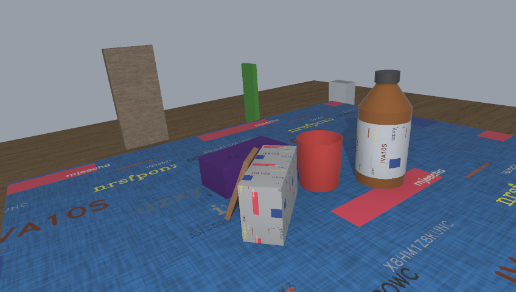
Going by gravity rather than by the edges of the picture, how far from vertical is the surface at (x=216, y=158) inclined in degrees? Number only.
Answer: 90
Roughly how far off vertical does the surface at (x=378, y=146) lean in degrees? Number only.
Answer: 0
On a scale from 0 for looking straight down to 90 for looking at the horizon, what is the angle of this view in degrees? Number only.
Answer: 69
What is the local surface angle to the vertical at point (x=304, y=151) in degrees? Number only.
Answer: 2
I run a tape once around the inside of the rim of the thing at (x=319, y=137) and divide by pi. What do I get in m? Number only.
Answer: 0.059
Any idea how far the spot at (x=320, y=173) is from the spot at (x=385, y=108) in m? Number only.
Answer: 0.113
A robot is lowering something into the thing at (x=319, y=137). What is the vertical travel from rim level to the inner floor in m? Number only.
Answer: 0.067
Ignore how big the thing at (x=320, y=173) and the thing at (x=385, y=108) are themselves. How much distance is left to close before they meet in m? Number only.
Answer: 0.023
